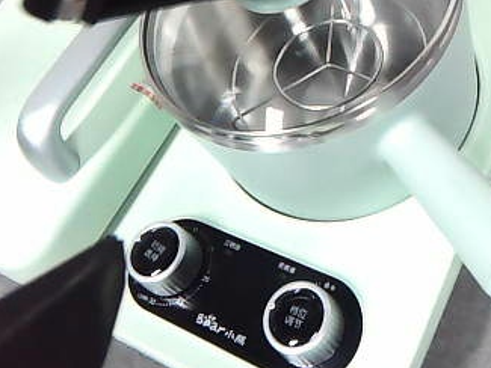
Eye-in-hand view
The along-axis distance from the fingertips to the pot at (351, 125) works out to 0.149 meters.
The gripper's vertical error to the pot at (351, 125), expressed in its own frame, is 0.041 meters down.
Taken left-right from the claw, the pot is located 0.002 meters right.
